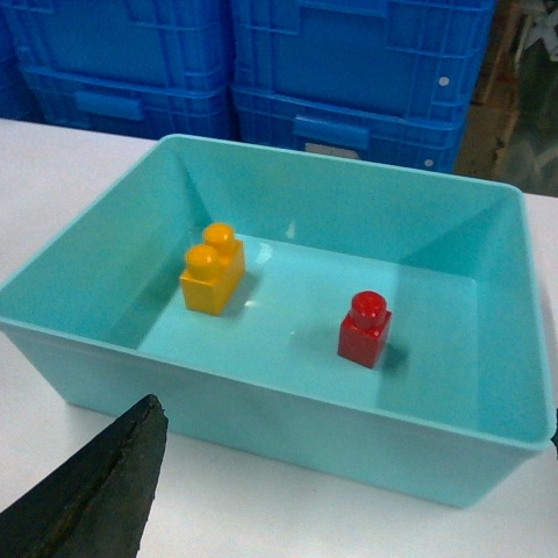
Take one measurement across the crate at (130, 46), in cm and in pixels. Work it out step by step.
Actual span ≈ 31.0 cm
Opposite edges: (16, 46), (233, 46)
Apparent span = 233 − 16 = 217 px
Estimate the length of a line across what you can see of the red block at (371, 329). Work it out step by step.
Actual span ≈ 3.4 cm
Opposite edges: (345, 318), (386, 336)
Apparent span = √((386 − 345)² + (336 − 318)²) = 45 px
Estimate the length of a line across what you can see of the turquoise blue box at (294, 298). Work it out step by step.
Actual span ≈ 31.0 cm
Opposite edges: (55, 239), (547, 362)
Apparent span = √((547 − 55)² + (362 − 239)²) = 507 px
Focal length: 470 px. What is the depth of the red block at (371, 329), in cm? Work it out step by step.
Distance = focal length × actual span ÷ apparent span = 470 × 3.4 ÷ 45 = 35.5 cm
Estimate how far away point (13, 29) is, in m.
0.638
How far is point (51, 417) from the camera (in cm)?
32.7
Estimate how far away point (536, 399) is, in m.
0.240
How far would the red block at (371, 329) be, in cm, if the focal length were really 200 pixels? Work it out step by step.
Distance = focal length × actual span ÷ apparent span = 200 × 3.4 ÷ 45 = 15.1 cm
